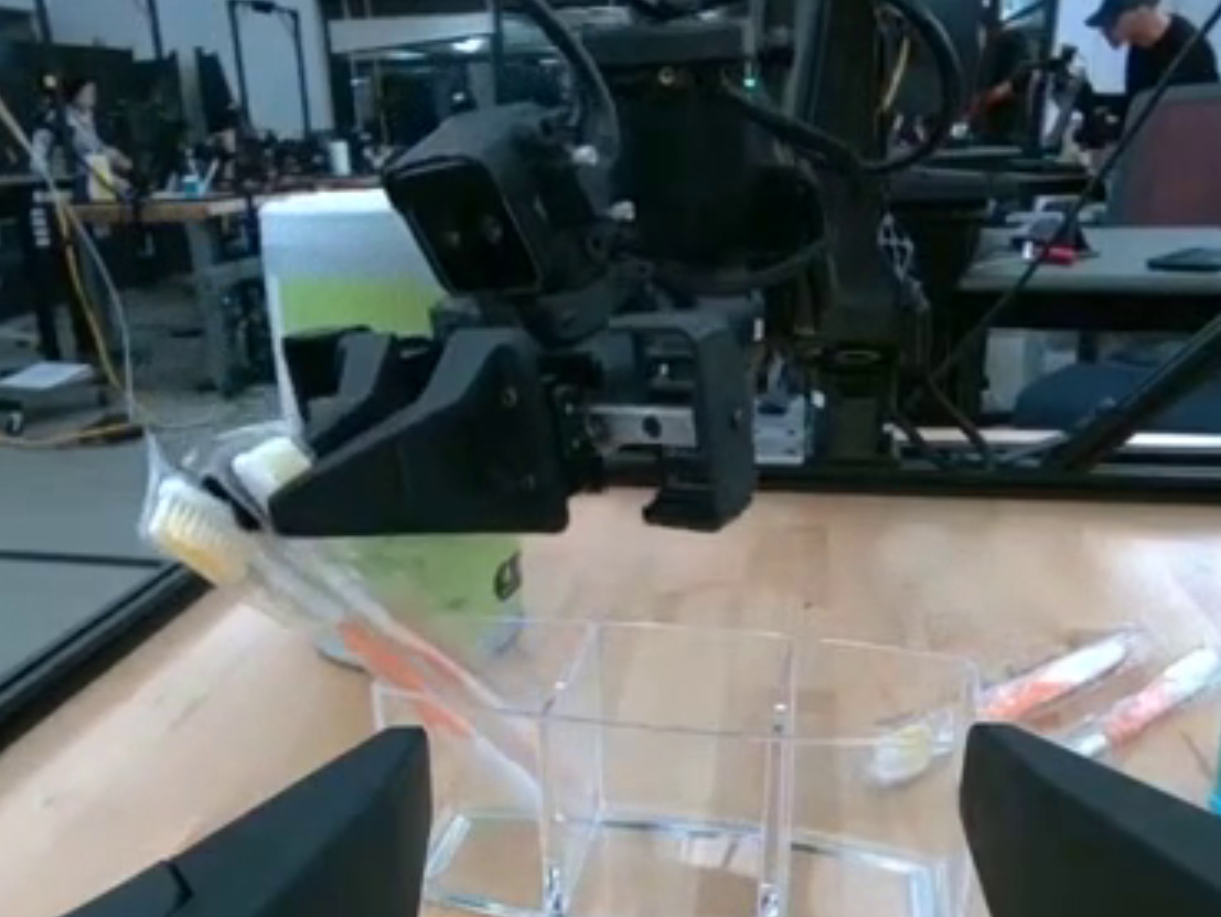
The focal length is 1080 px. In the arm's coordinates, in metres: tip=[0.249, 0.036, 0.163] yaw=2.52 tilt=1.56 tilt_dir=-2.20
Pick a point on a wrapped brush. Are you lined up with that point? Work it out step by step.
Wrapped brush: pixel (335, 614)
Spot straight below the gripper: below the picture
Offset right in the picture ≈ -0.083 m
Offset up in the picture ≈ 0.180 m
Picture right, in the arm's axes = (cos(yaw), sin(yaw)) = (cos(2.52), sin(2.52)) = (-0.813, 0.582)
Picture up, in the arm's axes = (-sin(yaw), cos(yaw)) = (-0.582, -0.813)
Move = offset right × picture right + offset up × picture up = -0.083 × (-0.813, 0.582) + 0.180 × (-0.582, -0.813) = (-0.037, -0.195) m
Goal = tip + move = (0.249, 0.036) + (-0.037, -0.195) = (0.212, -0.159) m
Length of the move = √((-0.037)² + (-0.195)²) = 0.198 m
Lined up (within 0.02 m)? 0.198 ≥ 0.02, so no
